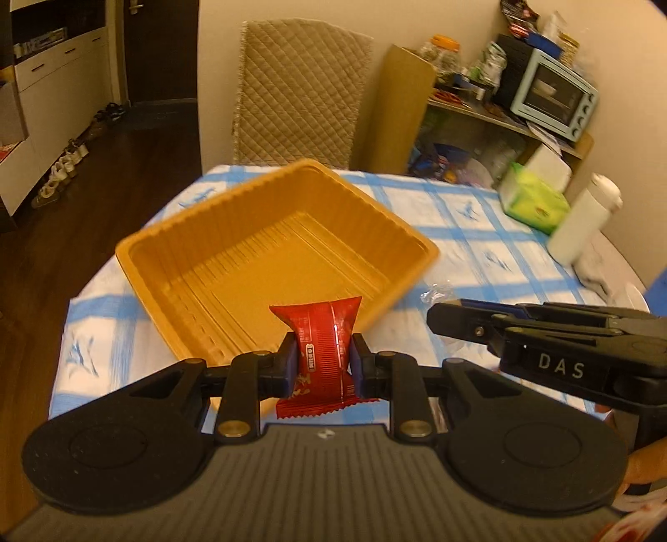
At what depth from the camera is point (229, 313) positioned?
30.5 cm

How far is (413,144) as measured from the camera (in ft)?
2.986

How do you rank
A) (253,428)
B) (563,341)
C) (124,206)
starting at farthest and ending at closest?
(124,206), (563,341), (253,428)

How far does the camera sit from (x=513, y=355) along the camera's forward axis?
0.359 ft

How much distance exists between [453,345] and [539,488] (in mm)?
313

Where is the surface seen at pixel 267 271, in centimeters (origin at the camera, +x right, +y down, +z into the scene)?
(-6.7, 0.8, 35.0)

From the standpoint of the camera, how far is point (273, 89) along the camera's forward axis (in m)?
0.895

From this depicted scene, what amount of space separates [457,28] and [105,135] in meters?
2.530

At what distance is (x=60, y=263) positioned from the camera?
1.108m

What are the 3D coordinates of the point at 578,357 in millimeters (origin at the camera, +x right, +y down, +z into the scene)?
(93, 35, 82)

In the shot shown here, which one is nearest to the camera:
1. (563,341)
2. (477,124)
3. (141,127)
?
(563,341)

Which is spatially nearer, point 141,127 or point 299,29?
point 299,29

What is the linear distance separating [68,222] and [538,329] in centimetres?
193.5

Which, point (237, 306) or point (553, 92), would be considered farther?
point (553, 92)

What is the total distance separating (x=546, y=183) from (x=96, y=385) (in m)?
0.756

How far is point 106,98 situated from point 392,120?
2.532 metres

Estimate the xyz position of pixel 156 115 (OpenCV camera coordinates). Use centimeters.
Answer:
(-145.5, -127.2, 216.1)

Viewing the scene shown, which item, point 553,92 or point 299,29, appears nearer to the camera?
point 299,29

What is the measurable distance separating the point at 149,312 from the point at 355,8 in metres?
1.190

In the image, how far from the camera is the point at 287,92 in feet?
3.005

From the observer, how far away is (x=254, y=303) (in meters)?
0.319

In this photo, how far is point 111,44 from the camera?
1.666 m

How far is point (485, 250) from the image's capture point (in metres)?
0.446
